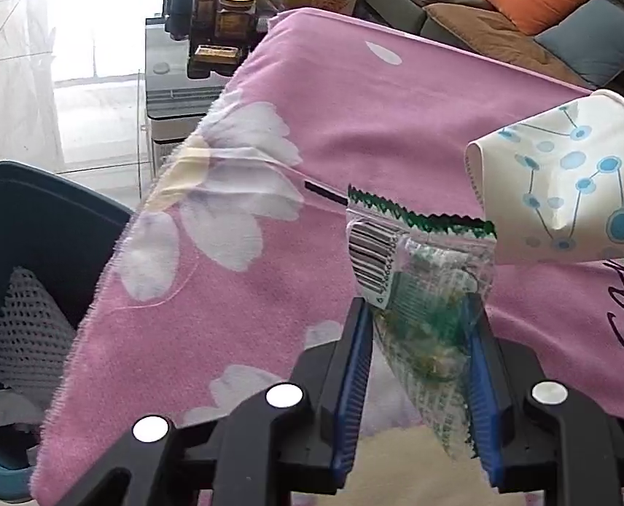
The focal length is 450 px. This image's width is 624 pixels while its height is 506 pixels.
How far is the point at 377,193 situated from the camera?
245mm

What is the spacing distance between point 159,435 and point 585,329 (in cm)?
21.6

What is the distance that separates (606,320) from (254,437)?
0.727ft

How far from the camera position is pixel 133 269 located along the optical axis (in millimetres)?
191

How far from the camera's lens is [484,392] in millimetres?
86

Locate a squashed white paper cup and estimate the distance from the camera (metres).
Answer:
(570,191), 0.148 metres

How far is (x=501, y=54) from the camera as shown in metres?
1.260

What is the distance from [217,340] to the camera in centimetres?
17.5

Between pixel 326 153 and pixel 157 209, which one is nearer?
pixel 157 209

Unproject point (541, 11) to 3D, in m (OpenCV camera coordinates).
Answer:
(0.902, -0.987, 1.458)

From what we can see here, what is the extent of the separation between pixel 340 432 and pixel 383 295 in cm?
5.0

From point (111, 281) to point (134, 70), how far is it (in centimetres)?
167.3

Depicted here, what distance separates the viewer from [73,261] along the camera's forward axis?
29.7cm

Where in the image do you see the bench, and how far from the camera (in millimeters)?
[380, 134], 275 millimeters

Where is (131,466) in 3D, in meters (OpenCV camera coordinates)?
(-0.034, 0.038, 0.068)

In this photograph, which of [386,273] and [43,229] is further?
[43,229]

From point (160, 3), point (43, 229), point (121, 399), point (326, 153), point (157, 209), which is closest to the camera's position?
point (121, 399)

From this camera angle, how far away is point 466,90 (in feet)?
1.144

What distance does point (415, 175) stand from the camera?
262 millimetres

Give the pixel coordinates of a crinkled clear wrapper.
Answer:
[420,279]
